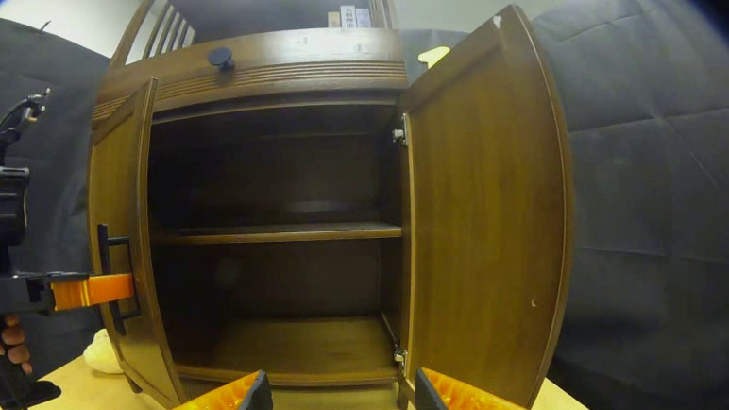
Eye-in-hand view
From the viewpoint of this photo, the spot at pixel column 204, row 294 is 71.0cm away.
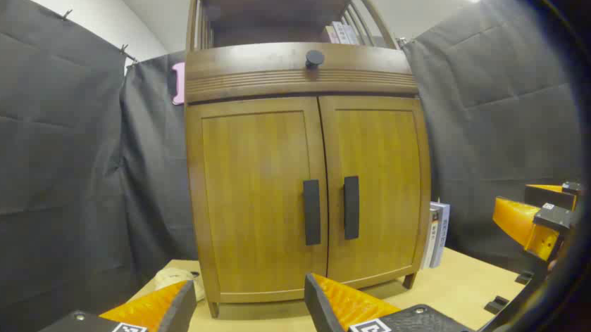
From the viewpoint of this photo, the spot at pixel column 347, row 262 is 48.8cm away.
